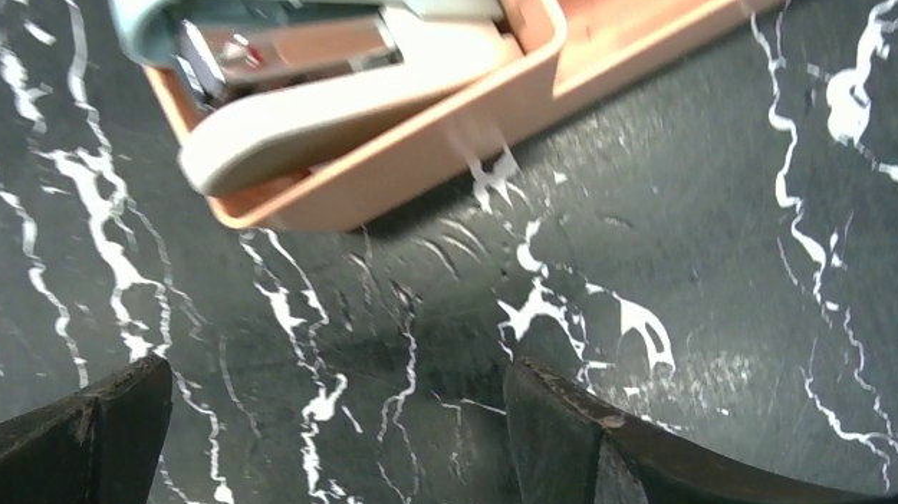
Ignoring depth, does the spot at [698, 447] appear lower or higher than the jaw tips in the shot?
lower
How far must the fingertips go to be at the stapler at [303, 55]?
7.2 cm
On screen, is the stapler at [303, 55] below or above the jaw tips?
above
